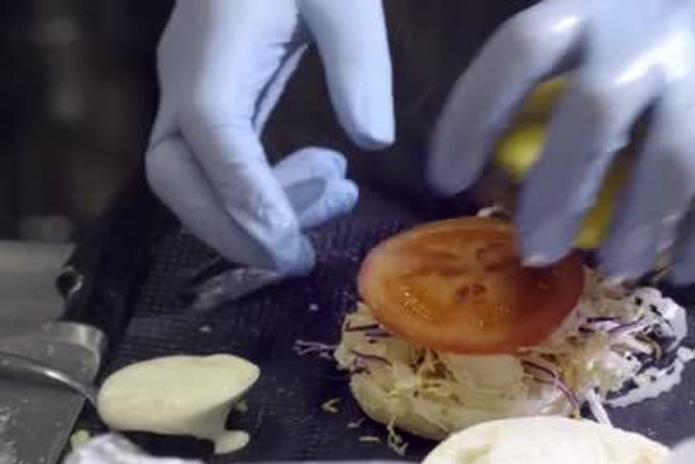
Question: Estimate the distance from the camera to the tomato slice seen at (466, 288). No need to be exact. Don't use digits.
Answer: eighty centimetres

Question: Tell me the distance from the viewpoint to point (633, 45). No need to be exact. Don't use digits.
Answer: seventy-two centimetres

Question: Could you estimate how far point (645, 311) is from the camera? No need to be exact. Don't use digits.
Answer: eighty-four centimetres

Question: Would you say the bottom bun seen at (440, 411) sits under 60 centimetres away from the camera?
Answer: no

Question: In three-dimensional space, how far apart are the bottom bun seen at (440, 411) and the white sauce dollop seen at (180, 397)? No need to be exact. Don't use digits.
Answer: nine centimetres

Question: Can you measure the tomato slice seen at (466, 288) to point (645, 311)? No need to be exact. Don't use digits.
Answer: eight centimetres

Question: How much distance separates the camera from the white sauce dollop? No need to be exact. Don't use digits.
Answer: eighty centimetres

